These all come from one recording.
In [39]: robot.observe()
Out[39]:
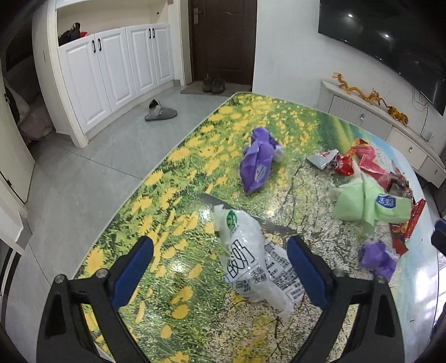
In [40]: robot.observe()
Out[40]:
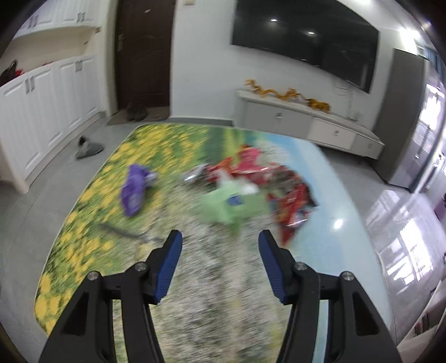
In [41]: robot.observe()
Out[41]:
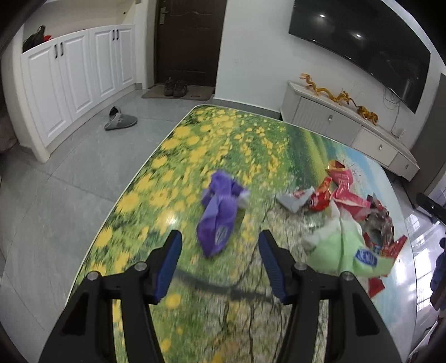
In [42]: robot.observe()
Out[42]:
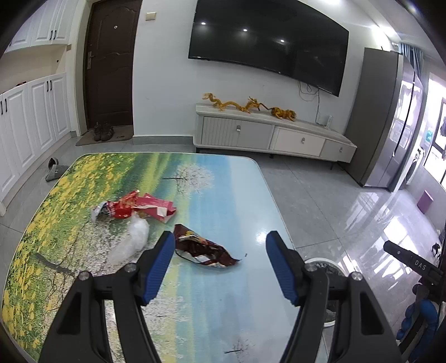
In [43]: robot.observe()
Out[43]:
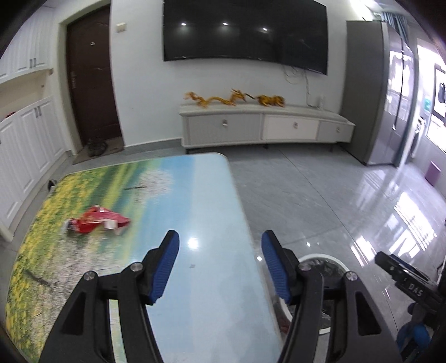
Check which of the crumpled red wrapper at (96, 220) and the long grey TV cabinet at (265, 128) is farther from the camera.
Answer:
the long grey TV cabinet
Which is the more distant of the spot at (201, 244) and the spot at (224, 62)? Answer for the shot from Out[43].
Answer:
the spot at (224, 62)
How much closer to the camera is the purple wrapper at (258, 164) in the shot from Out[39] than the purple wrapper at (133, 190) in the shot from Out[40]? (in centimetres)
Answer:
4.4 cm
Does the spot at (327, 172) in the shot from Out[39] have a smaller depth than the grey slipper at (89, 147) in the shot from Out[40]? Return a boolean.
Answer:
true
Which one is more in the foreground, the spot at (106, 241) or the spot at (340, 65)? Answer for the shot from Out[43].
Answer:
the spot at (106, 241)
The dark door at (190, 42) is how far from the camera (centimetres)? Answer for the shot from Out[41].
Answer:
144.9 cm
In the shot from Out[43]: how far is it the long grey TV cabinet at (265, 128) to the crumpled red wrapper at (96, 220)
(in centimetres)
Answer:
133.5 cm
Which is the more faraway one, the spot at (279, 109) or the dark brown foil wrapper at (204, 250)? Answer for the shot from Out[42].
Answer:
the spot at (279, 109)
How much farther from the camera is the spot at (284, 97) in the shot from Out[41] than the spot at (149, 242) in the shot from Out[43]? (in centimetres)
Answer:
99.3 cm
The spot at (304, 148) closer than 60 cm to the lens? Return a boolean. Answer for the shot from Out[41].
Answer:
true
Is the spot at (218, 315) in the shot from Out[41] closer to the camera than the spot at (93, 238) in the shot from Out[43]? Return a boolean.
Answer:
true
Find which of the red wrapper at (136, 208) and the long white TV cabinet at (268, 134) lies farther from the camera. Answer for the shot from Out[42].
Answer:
the long white TV cabinet
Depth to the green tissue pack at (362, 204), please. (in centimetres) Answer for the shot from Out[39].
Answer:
14.2 cm
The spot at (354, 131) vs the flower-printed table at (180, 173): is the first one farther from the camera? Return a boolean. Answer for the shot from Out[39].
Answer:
true
